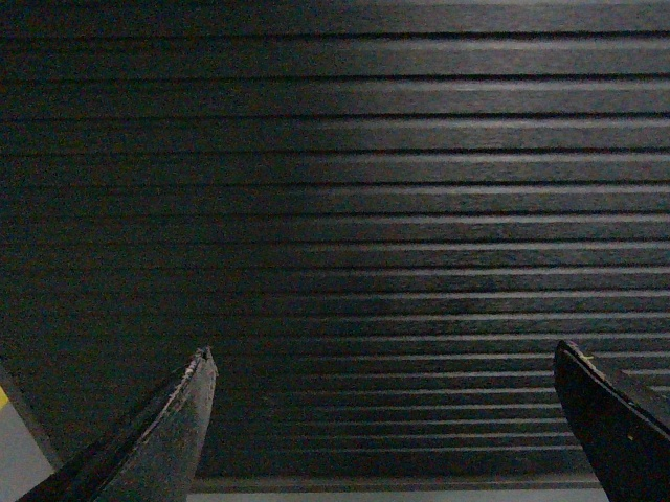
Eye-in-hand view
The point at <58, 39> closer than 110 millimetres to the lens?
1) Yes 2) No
2
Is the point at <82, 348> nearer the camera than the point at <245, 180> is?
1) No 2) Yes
1
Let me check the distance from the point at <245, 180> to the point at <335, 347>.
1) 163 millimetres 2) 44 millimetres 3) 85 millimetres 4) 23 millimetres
1
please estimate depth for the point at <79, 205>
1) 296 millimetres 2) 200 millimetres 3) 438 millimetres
1
